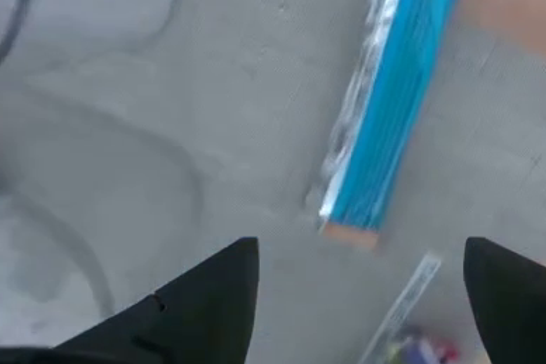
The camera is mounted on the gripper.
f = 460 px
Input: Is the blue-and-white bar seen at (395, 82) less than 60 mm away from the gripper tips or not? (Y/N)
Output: N
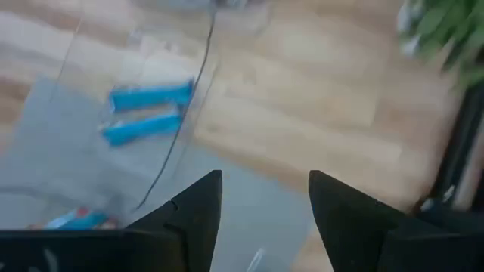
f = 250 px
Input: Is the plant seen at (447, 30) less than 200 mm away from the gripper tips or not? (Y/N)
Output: N
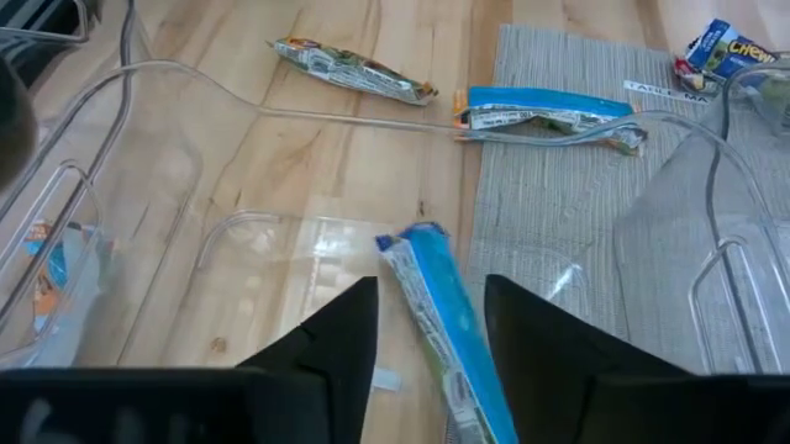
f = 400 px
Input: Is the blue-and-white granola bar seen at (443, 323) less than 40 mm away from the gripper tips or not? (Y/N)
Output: N
